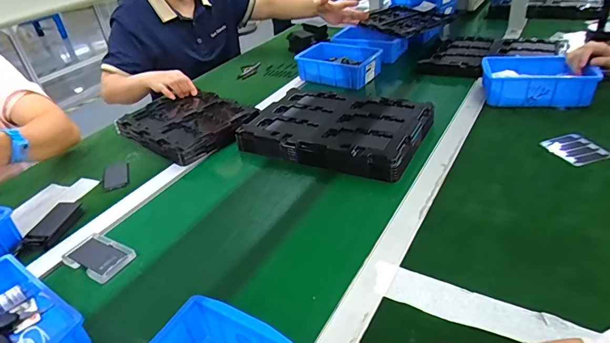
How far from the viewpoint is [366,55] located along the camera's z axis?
48.67 inches

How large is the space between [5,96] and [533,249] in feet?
3.364

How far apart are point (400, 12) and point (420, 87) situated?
597mm

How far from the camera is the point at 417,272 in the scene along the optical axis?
52.1cm

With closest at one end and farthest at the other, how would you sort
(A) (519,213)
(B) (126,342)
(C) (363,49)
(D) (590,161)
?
(B) (126,342) < (A) (519,213) < (D) (590,161) < (C) (363,49)

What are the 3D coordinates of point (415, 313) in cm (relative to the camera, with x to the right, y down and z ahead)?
(12.8, 16.5, 47.1)

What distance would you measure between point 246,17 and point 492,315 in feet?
4.378

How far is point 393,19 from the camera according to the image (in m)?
1.571

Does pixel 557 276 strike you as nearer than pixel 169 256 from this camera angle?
Yes

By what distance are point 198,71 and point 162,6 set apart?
9.34 inches

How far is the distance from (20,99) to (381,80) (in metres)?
0.875

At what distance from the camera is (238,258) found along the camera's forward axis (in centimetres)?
59.6

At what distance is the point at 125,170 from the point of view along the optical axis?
0.815 meters

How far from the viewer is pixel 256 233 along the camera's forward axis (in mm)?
635

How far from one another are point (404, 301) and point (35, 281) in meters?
0.448

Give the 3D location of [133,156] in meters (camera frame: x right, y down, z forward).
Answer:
(-0.365, -0.032, 0.867)

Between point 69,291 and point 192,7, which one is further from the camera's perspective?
point 192,7

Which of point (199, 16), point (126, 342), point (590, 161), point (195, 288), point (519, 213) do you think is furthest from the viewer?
point (199, 16)

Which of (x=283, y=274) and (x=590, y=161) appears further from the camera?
(x=590, y=161)

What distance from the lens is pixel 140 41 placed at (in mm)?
1223

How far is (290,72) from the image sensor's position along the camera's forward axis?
1232mm

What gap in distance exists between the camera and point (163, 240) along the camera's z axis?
2.047ft

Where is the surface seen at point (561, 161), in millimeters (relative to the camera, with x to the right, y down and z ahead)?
(464, -18, 733)
